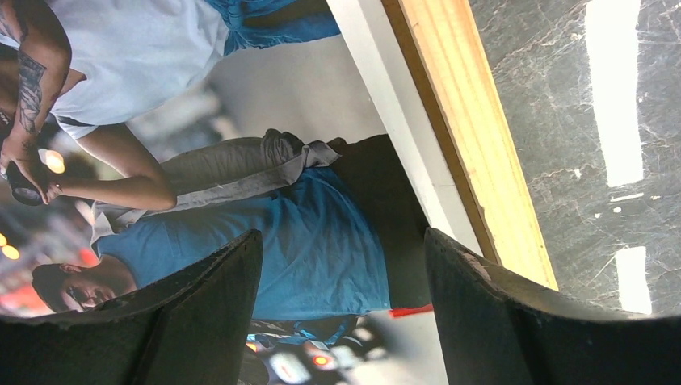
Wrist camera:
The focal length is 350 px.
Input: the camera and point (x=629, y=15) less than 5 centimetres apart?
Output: no
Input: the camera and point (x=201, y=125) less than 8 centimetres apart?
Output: no
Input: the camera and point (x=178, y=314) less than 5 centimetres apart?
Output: no
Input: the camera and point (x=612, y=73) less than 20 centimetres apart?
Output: yes
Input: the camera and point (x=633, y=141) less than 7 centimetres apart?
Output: no
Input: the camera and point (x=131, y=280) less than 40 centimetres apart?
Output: yes
